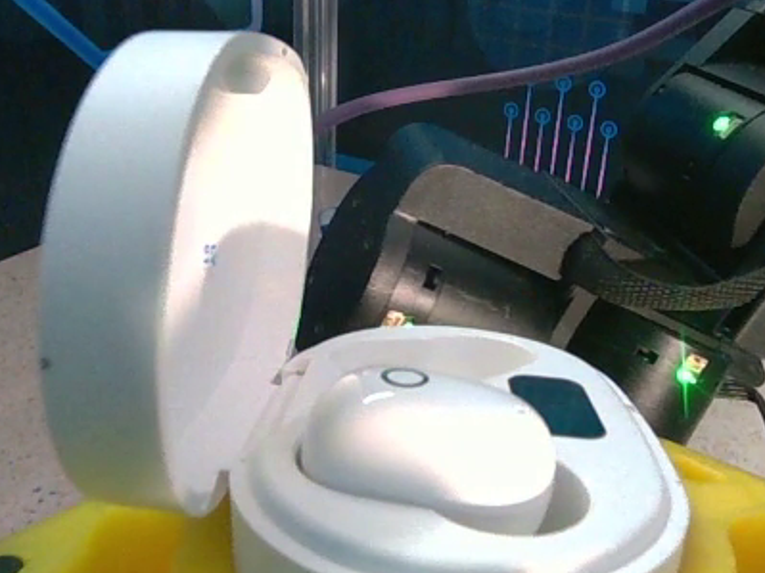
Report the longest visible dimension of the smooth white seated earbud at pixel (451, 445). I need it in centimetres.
2.1cm
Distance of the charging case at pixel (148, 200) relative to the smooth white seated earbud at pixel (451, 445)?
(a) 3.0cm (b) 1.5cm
(a)
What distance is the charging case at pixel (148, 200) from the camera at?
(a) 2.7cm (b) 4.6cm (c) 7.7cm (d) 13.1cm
(b)
